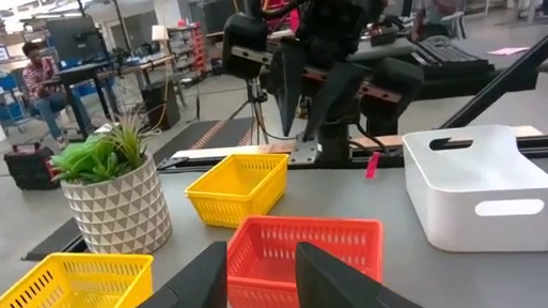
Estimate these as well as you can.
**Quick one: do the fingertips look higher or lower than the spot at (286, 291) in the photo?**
Higher

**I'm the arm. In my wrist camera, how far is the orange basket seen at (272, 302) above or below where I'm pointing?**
Down by 14.5 cm

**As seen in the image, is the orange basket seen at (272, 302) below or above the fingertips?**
Below

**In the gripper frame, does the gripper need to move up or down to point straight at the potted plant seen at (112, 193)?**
Down

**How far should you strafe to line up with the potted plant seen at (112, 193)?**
Left by 16.3 cm

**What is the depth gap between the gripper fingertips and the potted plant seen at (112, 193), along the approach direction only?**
Around 32.2 cm

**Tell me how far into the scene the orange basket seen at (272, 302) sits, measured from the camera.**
Around 31.7 cm

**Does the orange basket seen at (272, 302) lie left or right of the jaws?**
Right

